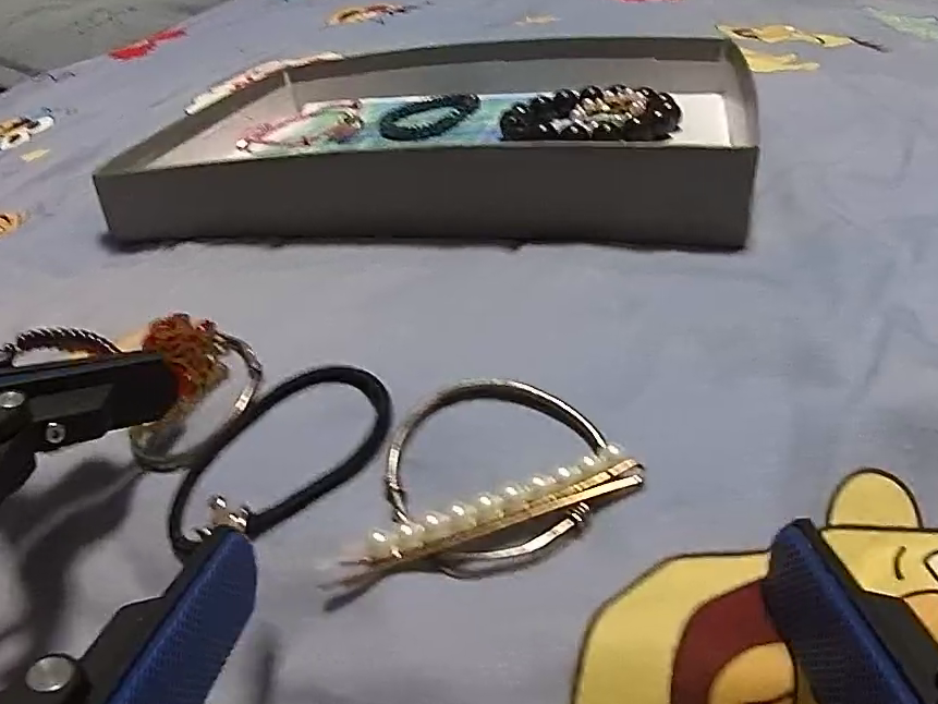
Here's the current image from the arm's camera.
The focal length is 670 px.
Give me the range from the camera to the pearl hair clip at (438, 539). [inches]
Estimated at 5.1 in.
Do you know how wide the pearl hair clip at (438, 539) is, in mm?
Around 54 mm, I'd say.
